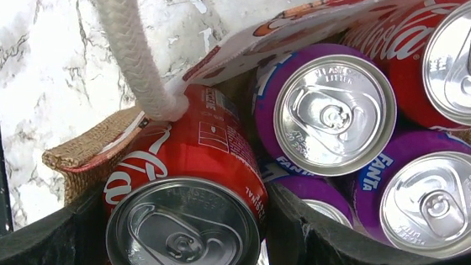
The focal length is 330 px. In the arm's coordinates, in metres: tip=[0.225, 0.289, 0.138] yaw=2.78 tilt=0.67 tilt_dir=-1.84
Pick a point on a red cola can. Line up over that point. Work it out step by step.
Red cola can: at (186, 196)
Going straight down, the gripper lands at: (188, 187)
Offset right in the picture ≈ 0.003 m
Offset up in the picture ≈ 0.012 m (measured parallel to the ground, though from here the point appears below the landing spot)
Picture right, in the arm's axes = (cos(yaw), sin(yaw)) = (cos(2.78), sin(2.78)) = (-0.935, 0.354)
Picture up, in the arm's axes = (-sin(yaw), cos(yaw)) = (-0.354, -0.935)
Move = offset right * picture right + offset up * picture up = 0.003 * (-0.935, 0.354) + 0.012 * (-0.354, -0.935) = (-0.007, -0.010) m
Goal = tip + move = (0.225, 0.289) + (-0.007, -0.010) = (0.218, 0.279) m
Length of the move = sqrt((-0.007)^2 + (-0.010)^2) = 0.012 m
Lined up already (within 0.02 m)? 0.012 < 0.02, so yes
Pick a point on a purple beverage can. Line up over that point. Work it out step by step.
Purple beverage can: at (412, 193)
Going straight down, the gripper lands at: (188, 187)
Offset right in the picture ≈ 0.103 m
Offset up in the picture ≈ -0.004 m
Picture right, in the arm's axes = (cos(yaw), sin(yaw)) = (cos(2.78), sin(2.78)) = (-0.935, 0.354)
Picture up, in the arm's axes = (-sin(yaw), cos(yaw)) = (-0.354, -0.935)
Move = offset right * picture right + offset up * picture up = 0.103 * (-0.935, 0.354) + (-0.004) * (-0.354, -0.935) = (-0.095, 0.040) m
Goal = tip + move = (0.225, 0.289) + (-0.095, 0.040) = (0.130, 0.329) m
Length of the move = sqrt((-0.095)^2 + 0.040^2) = 0.103 m
Lined up already (within 0.02 m)? 0.103 >= 0.02, so no
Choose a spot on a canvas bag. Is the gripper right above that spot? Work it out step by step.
Canvas bag: at (87, 158)
Going straight down, the gripper lands at: (188, 187)
Offset right in the picture ≈ -0.031 m
Offset up in the picture ≈ 0.023 m
Picture right, in the arm's axes = (cos(yaw), sin(yaw)) = (cos(2.78), sin(2.78)) = (-0.935, 0.354)
Picture up, in the arm's axes = (-sin(yaw), cos(yaw)) = (-0.354, -0.935)
Move = offset right * picture right + offset up * picture up = -0.031 * (-0.935, 0.354) + 0.023 * (-0.354, -0.935) = (0.021, -0.032) m
Goal = tip + move = (0.225, 0.289) + (0.021, -0.032) = (0.246, 0.257) m
Length of the move = sqrt(0.021^2 + (-0.032)^2) = 0.038 m
Lined up (within 0.02 m)? 0.038 >= 0.02, so no
